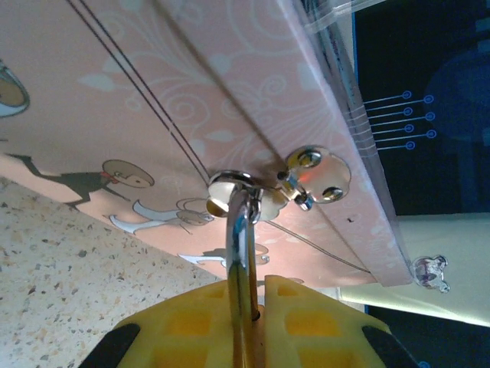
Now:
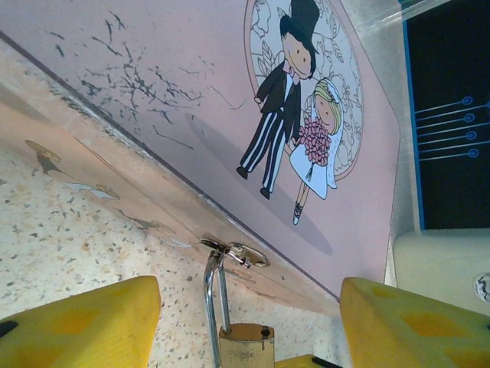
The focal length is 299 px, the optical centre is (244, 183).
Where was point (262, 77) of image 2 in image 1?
out of view
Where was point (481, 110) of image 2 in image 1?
[419, 104]
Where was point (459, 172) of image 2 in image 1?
[398, 163]
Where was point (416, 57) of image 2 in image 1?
[363, 49]
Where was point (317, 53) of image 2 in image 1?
out of view
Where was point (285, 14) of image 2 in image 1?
out of view
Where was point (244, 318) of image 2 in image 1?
hidden
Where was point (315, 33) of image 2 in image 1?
out of view
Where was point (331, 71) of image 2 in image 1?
out of view
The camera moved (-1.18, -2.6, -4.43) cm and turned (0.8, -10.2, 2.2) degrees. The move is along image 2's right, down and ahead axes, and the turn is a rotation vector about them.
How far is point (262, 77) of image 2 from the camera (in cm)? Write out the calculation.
Same point in image 1: out of view, so can't triangulate
Depth by eye ≈ 12.9 cm
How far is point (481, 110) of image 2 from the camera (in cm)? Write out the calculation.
Same point in image 1: (419, 104)
Lens distortion: small
Without the rotation = (419, 104) rotated by (-0.8, 10.2, -2.2) degrees = (495, 90)
Parallax in y = 90 − 110 = -20 px
Pixels from centre = 90 − 183 = -93 px
Depth = (focal length × move down − pixels from centre × move ahead) / parallax = (299 × (-2.6) − (-93) × (-4.43)) / (-20) = (-777.4 − 411.99) / (-20) = -1189.39 / (-20) = 59.5 cm
